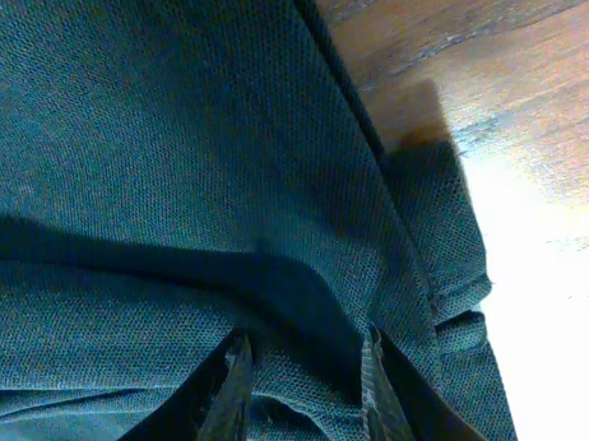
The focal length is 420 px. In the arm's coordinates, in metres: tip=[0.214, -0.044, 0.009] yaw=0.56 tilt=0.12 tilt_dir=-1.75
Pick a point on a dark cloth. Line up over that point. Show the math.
Dark cloth: at (162, 200)
Where the gripper would land: (311, 316)
Offset right in the picture ≈ -0.037 m
Offset up in the picture ≈ 0.029 m
Picture right, in the arm's axes = (cos(yaw), sin(yaw)) = (cos(0.56), sin(0.56)) = (0.847, 0.531)
Picture up, in the arm's axes = (-sin(yaw), cos(yaw)) = (-0.531, 0.847)
Move = offset right × picture right + offset up × picture up = -0.037 × (0.847, 0.531) + 0.029 × (-0.531, 0.847) = (-0.047, 0.005) m
Target = tip + move = (0.214, -0.044) + (-0.047, 0.005) = (0.167, -0.039) m
Distance to move = √((-0.047)² + 0.005²) = 0.047 m
Lined up to begin with (within 0.02 m)? 0.047 ≥ 0.02, so no
